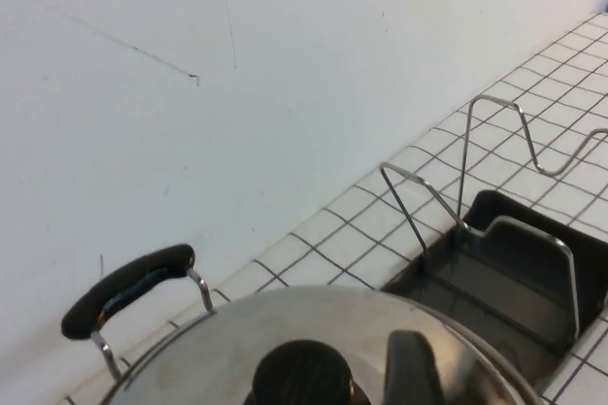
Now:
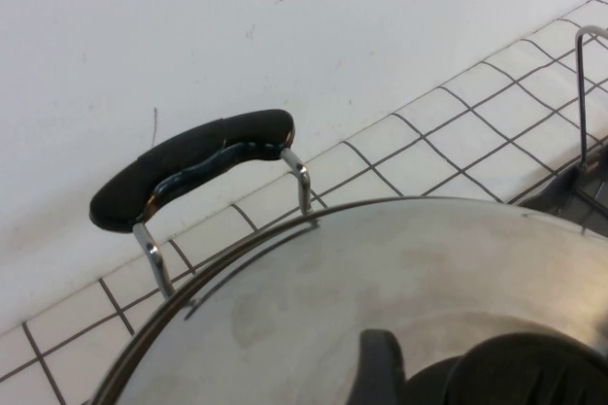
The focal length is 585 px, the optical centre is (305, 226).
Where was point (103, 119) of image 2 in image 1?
[62, 269]
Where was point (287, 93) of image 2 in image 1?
[201, 231]
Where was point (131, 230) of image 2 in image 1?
[90, 336]
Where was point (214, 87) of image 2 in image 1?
[143, 235]
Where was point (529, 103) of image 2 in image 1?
[390, 212]
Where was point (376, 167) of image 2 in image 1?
[279, 276]
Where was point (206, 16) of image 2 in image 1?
[132, 188]
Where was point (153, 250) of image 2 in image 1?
[105, 347]
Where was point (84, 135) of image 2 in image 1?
[49, 283]
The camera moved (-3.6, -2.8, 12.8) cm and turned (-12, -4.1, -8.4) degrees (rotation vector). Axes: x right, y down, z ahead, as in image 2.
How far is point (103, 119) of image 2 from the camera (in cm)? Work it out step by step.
Match in image 1: (62, 269)
Lens distortion: small
With the camera's turn undone = (62, 269) rotated by (12, 4.1, 8.4) degrees = (112, 114)
Shift in x = 112 - 103 = 9 px, too small to triangulate
Depth by eye ~ 32.8 cm
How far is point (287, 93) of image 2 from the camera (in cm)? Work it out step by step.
Match in image 1: (201, 231)
Lens distortion: small
With the camera's turn undone = (201, 231) rotated by (12, 4.1, 8.4) degrees = (251, 95)
Shift in x = 251 - 287 = -36 px
Pixels from centre = 251 - 305 = -54 px
Depth = (focal length * move right - pixels from centre * move ahead) / shift = (585 * (-3.6) - (-54) * 12.8) / (-36) = (-2106 - (-691.2)) / (-36) = -1414.8 / (-36) = 39.3 cm
